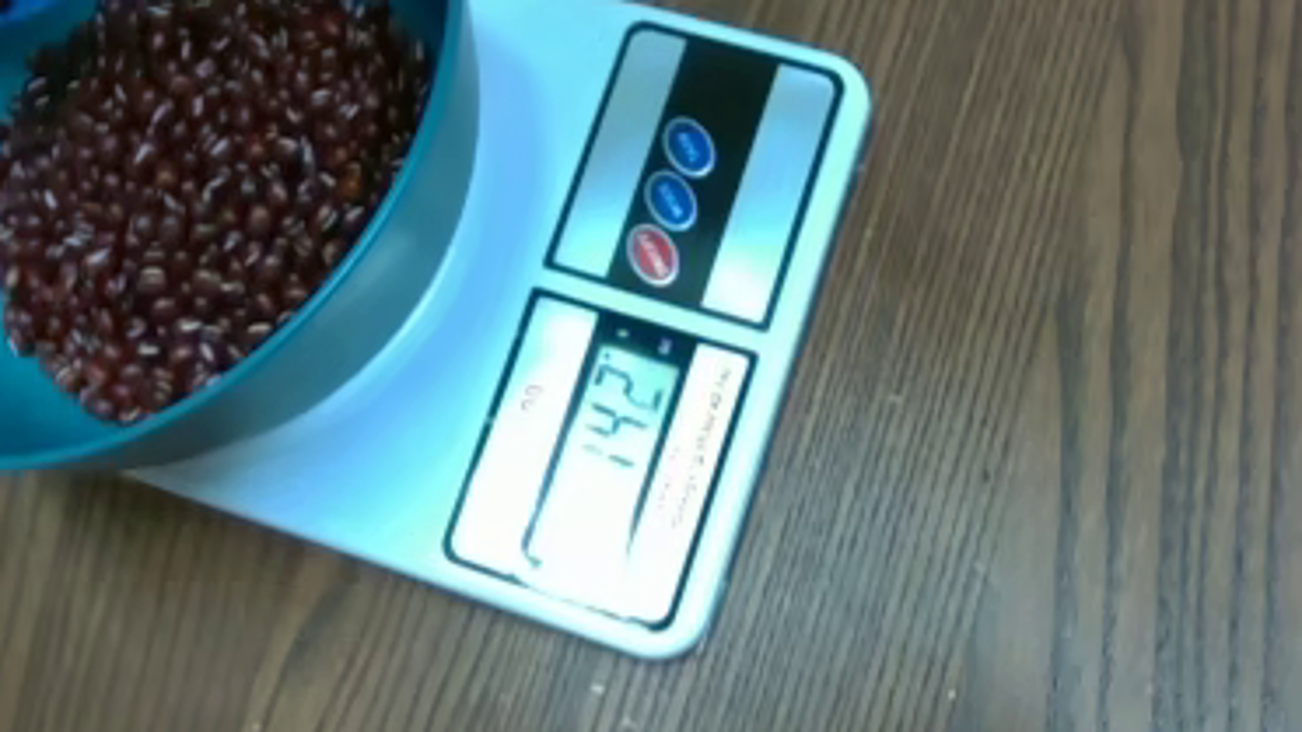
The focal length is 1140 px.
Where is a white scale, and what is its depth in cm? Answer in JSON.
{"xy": [526, 464], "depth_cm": 26.6}
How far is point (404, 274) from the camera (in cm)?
21.8
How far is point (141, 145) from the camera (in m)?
0.26
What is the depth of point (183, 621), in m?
0.30
